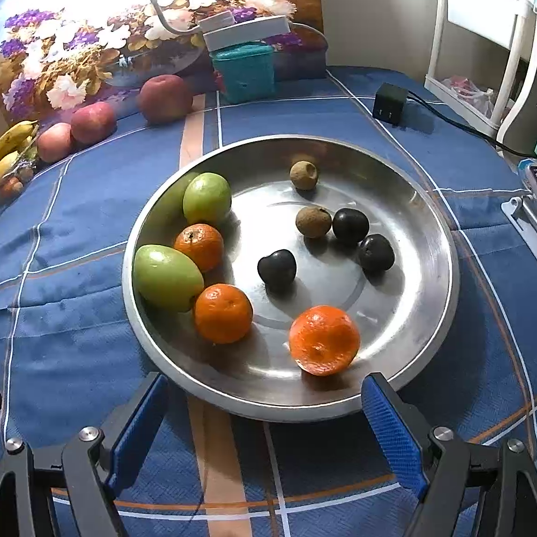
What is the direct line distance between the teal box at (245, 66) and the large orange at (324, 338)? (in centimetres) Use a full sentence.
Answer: The actual distance between the teal box at (245, 66) and the large orange at (324, 338) is close to 36.0 centimetres.
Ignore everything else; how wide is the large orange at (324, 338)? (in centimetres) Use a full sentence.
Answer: The real-world width of the large orange at (324, 338) is close to 3.8 centimetres.
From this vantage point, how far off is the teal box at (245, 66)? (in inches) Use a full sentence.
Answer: The estimated depth of the teal box at (245, 66) from the camera is 11.1 inches.
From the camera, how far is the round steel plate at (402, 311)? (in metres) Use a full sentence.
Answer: The round steel plate at (402, 311) lies at roughly 0.177 metres from the camera.
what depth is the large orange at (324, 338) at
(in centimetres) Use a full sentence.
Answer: The large orange at (324, 338) is at a depth of 14.3 centimetres.
